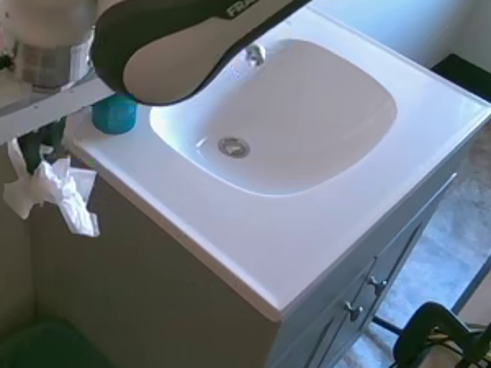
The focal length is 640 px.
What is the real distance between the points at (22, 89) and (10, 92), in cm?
1.2
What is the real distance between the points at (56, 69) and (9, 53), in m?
0.046
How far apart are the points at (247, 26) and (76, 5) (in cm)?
15.4
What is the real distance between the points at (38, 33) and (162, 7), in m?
0.142
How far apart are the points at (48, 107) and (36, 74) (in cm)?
6.9
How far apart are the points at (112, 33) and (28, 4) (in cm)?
10.1
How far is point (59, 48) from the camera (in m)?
0.567
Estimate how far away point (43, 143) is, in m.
0.699
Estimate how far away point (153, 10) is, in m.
0.464
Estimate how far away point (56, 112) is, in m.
0.664
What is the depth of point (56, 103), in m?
0.655
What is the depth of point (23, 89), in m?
0.604
